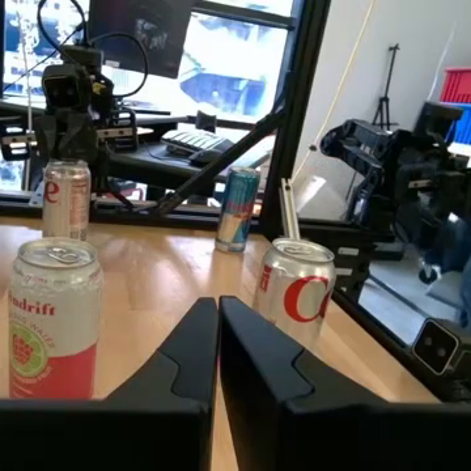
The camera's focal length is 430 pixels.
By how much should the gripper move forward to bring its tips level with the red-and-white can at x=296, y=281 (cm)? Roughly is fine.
22 centimetres

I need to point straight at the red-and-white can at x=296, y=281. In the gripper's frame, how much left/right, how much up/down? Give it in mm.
right by 90 millimetres, then down by 97 millimetres

